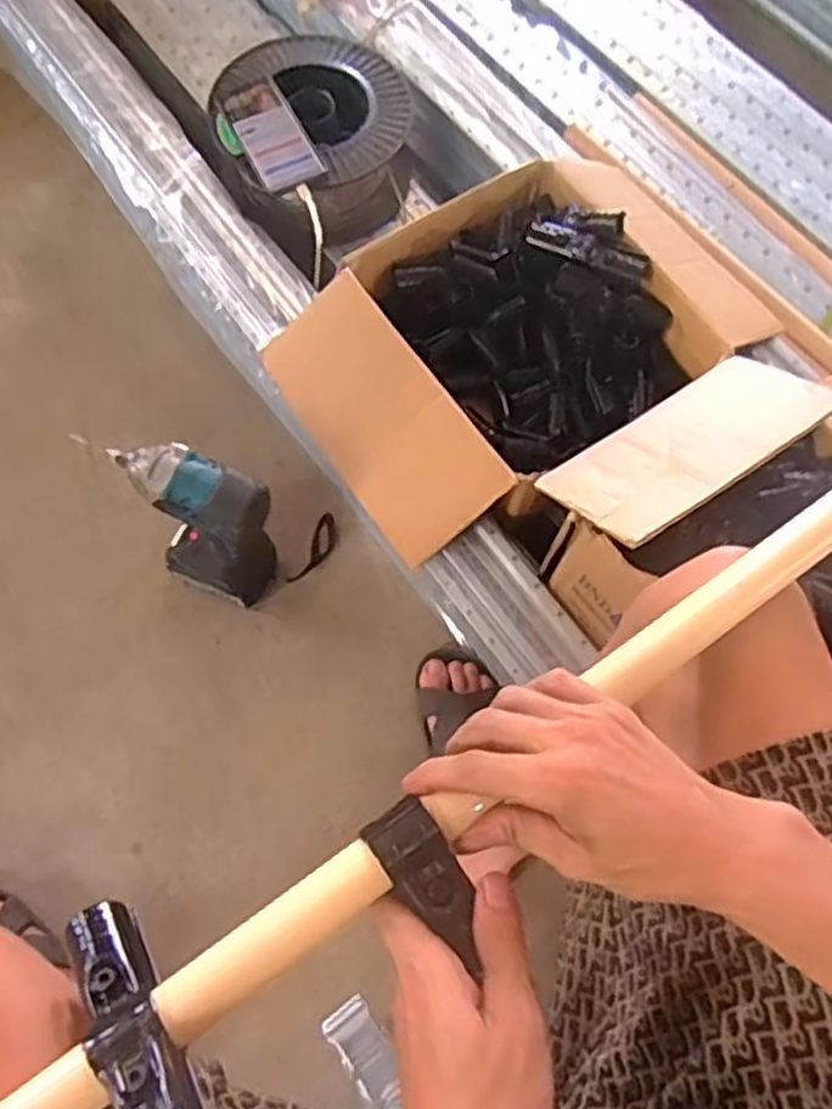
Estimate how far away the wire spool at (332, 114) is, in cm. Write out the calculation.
Edges: (328, 36), (329, 247)
Actual size: about 26.8 cm
Apparent size = sqrt((329 - 328)^2 + (247 - 36)^2) = 211 px
Focal length: about 850 px
Depth = focal length * actual size / apparent size = 850 * 26.8 / 211 = 108.0 cm
